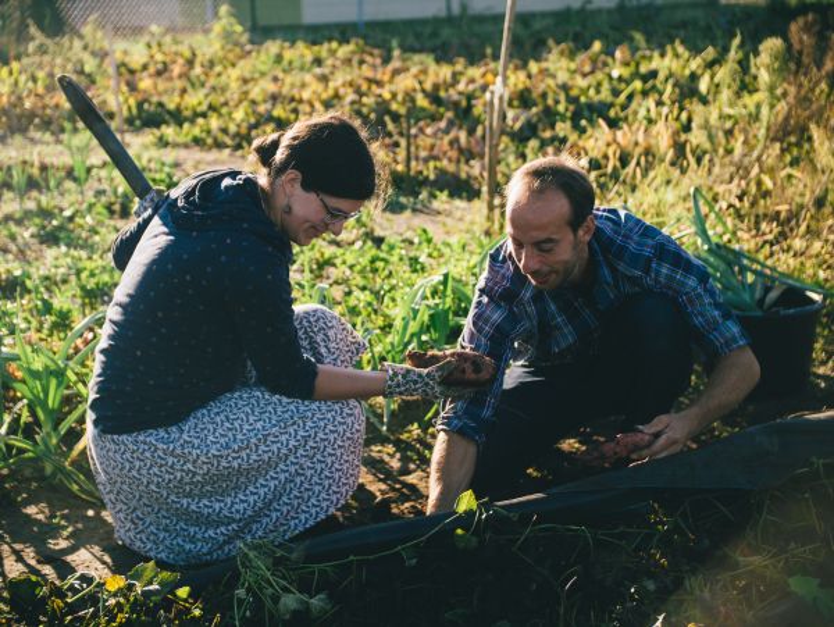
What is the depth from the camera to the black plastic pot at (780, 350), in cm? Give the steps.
Opposite edges: (786, 286), (786, 396)
Physical span across the view ≈ 36.9 cm
Span in pixels = 396 - 286 = 110 px
Focal length ≈ 1020 px
Depth = focal length · physical span / span in pixels = 1020 · 36.9 / 110 = 342.2 cm
